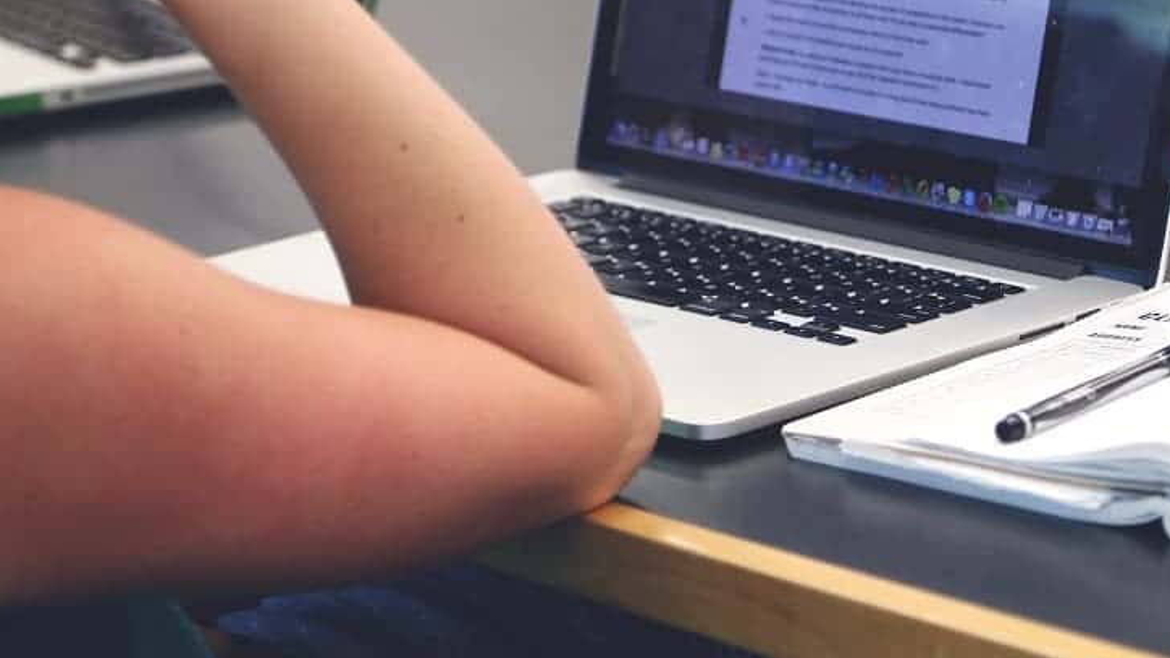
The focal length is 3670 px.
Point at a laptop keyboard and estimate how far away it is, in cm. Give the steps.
Pixel: (761, 275)
Edges: (559, 222), (1020, 293)
Size in the image = √((1020 − 559)² + (293 − 222)²) = 466 px
Actual size ≈ 23.4 cm
Distance from the camera = focal length × actual size / size in the image = 3670 × 23.4 / 466 = 184.3 cm
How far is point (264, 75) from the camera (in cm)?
148.5
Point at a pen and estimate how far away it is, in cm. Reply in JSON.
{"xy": [1107, 387], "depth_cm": 159.1}
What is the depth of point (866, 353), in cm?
170.9
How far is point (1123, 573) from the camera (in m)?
1.477
